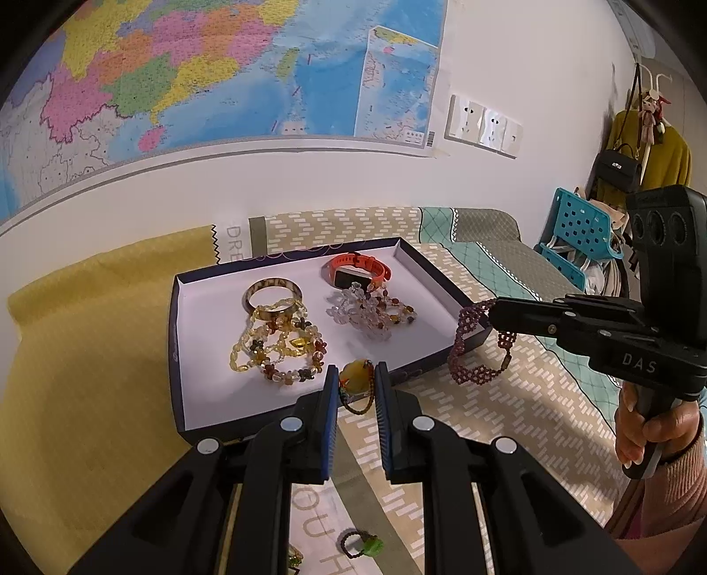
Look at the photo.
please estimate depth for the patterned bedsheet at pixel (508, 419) 8.1 inches
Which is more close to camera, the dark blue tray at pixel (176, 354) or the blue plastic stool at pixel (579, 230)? the dark blue tray
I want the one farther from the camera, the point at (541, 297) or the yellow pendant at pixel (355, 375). the point at (541, 297)
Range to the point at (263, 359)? 8.5 inches
